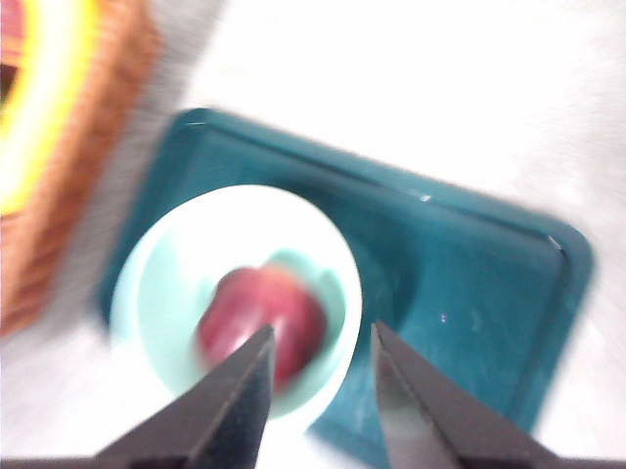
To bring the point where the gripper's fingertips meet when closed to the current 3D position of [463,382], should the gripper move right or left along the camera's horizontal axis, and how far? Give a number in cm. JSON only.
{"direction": "right", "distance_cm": 7.4}

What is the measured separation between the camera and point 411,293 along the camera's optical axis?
0.248 meters

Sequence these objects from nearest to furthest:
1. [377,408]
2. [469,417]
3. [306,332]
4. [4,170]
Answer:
[469,417] < [306,332] < [377,408] < [4,170]

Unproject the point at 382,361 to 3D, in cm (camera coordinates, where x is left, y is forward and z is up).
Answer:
(-1.4, 10.3, -3.0)

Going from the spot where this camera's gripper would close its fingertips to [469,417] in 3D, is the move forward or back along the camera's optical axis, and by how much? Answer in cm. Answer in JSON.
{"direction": "back", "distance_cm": 4.8}

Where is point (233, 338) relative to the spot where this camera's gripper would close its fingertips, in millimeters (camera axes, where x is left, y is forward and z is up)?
(44, 91, -22)

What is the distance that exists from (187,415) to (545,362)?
0.205 metres

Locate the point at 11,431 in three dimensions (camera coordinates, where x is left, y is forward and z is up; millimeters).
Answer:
(211, 299, -135)

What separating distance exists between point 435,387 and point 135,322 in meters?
0.183

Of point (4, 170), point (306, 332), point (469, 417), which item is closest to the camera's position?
point (469, 417)

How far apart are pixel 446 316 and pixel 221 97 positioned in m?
0.204

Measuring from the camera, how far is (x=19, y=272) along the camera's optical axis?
0.248 metres

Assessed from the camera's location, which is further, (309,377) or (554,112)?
(554,112)

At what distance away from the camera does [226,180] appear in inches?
11.41

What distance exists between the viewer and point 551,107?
0.249m

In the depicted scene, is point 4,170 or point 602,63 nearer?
point 602,63

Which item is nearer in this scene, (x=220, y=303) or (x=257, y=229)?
(x=220, y=303)

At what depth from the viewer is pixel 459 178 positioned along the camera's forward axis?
254 millimetres

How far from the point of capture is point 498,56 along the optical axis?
261 mm

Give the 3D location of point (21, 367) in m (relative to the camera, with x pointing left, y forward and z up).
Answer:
(0.207, 0.305, -0.093)

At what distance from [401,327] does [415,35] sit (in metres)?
0.179

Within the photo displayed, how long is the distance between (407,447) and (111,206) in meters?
0.282

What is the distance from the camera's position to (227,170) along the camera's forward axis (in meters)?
0.290

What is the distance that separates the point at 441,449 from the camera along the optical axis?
0.070 meters

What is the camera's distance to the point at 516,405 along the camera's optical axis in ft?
0.738

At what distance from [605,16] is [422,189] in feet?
0.468

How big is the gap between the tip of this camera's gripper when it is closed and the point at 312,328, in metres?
0.097
